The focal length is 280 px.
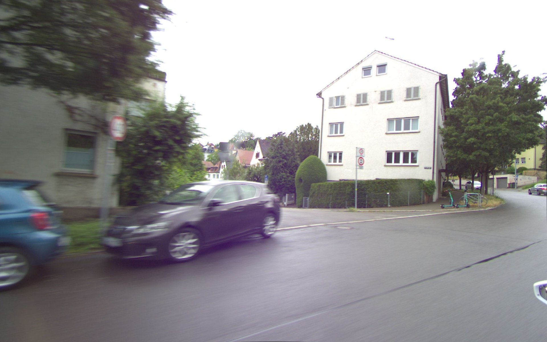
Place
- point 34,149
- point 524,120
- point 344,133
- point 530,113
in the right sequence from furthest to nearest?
point 344,133 > point 530,113 > point 524,120 > point 34,149

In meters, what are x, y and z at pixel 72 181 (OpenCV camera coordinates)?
(-6.74, 0.27, 9.32)

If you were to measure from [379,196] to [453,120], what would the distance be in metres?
9.17

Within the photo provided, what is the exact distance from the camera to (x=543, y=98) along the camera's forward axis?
21224 millimetres

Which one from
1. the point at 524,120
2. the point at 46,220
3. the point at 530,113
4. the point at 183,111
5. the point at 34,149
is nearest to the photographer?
the point at 46,220

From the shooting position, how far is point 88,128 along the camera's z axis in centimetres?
954

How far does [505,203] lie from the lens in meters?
20.6

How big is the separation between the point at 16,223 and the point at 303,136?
128ft

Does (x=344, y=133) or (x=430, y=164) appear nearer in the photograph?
(x=430, y=164)

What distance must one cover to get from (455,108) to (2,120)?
26.5 metres

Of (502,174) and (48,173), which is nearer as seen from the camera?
(48,173)

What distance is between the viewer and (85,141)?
14.1 m

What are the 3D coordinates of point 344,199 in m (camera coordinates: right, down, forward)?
(5.41, 2.04, 22.21)

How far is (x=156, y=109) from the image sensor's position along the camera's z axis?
11100 millimetres

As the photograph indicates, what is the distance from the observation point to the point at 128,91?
641 centimetres

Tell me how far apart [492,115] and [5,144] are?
88.3 ft

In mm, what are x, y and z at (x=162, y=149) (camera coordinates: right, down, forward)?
(-4198, -848, 10435)

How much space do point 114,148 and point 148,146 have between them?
3.84ft

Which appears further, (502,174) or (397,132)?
(502,174)

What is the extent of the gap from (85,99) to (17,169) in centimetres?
286

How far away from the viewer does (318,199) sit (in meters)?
24.7

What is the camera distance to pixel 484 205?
61.7 ft

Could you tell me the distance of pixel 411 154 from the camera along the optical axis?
28.9m
